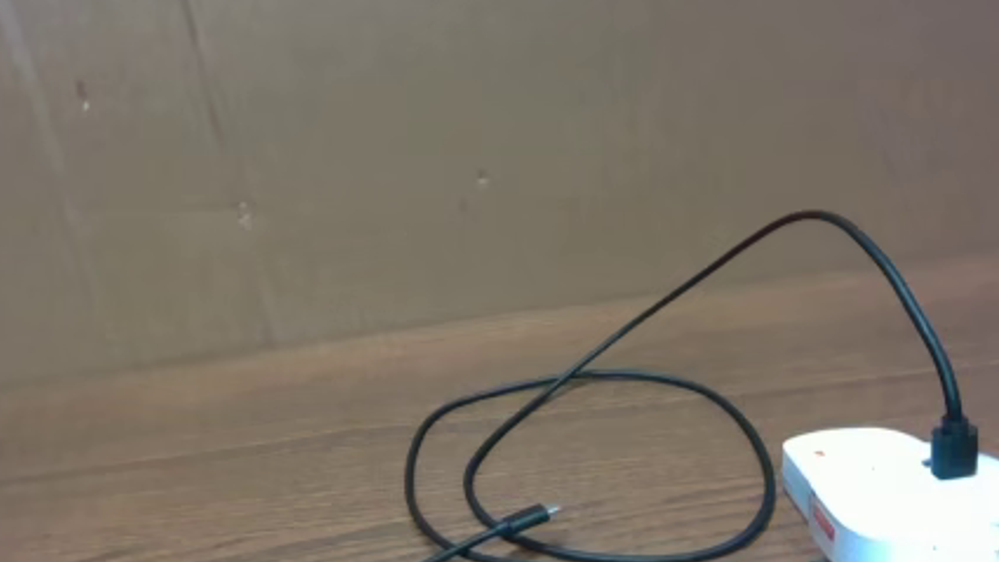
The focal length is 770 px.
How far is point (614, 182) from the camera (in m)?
0.58
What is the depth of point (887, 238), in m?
0.58
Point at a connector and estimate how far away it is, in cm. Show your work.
Position in the image: (953, 445)
Endpoints: (955, 419), (955, 478)
Span in the image = 478 − 419 = 59 px
Physical span ≈ 2.2 cm
Depth = focal length × physical span ÷ span in the image = 770 × 2.2 ÷ 59 = 28.7 cm
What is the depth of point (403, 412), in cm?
51.1
